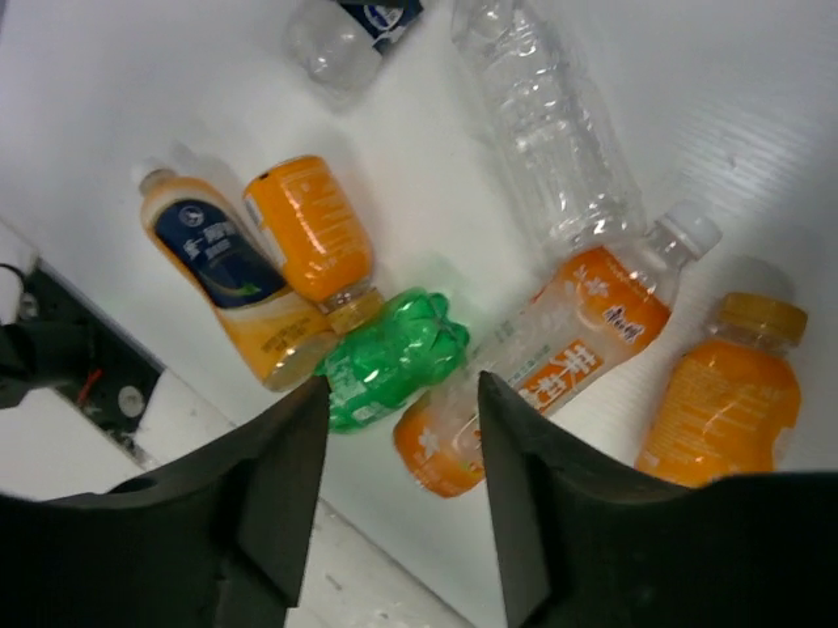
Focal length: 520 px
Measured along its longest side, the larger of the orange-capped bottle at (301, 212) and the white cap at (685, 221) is the orange-capped bottle.
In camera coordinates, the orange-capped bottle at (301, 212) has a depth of 12.9 inches.
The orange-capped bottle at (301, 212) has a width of 2.4 inches.
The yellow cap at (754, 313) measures 0.7 inches across.
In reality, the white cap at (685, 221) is 0.7 inches wide.
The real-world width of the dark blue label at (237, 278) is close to 1.8 inches.
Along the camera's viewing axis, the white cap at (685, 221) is 10.4 inches out.
